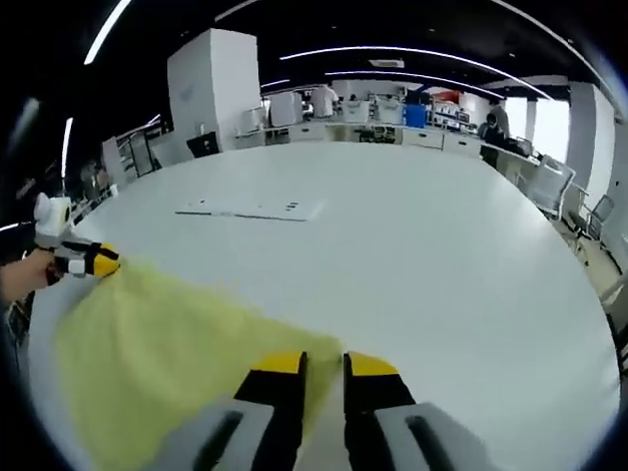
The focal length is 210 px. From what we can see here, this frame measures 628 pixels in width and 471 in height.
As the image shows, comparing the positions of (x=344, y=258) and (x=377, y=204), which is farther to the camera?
(x=377, y=204)

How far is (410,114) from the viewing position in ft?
5.49

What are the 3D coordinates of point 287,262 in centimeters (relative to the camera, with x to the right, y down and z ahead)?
(-2.5, 2.6, 20.1)

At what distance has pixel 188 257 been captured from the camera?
0.23m

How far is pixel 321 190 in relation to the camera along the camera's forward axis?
0.35 meters

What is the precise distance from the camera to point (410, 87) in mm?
4561

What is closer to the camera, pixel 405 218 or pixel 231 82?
pixel 405 218

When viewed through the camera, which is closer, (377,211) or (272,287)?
(272,287)

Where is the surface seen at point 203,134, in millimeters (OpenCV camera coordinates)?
(-1311, -1225, 2067)

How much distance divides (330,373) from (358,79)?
22.651ft

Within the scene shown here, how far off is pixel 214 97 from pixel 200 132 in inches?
18.97

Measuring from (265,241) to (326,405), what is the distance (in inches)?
7.13

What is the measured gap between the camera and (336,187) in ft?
1.16

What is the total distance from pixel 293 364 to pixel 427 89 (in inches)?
255.54

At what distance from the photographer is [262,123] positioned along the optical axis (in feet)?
7.05

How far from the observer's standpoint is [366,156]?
0.54 m

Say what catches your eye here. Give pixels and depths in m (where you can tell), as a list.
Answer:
- garment [152, 358]
- strip [245, 208]: 0.317 m

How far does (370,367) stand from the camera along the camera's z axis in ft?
0.27
